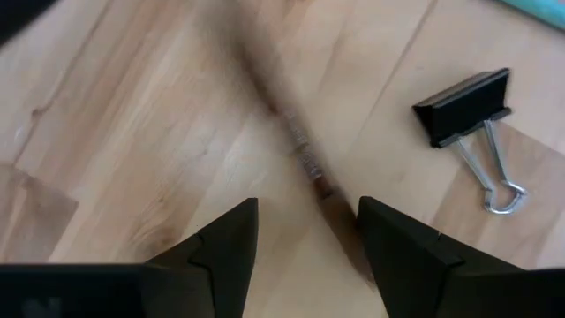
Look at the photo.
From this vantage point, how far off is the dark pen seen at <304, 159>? 11.7 centimeters.
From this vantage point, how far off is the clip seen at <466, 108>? 10.8 centimeters.
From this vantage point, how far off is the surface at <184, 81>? 11.8 centimeters.
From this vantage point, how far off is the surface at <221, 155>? 11.7 centimeters.
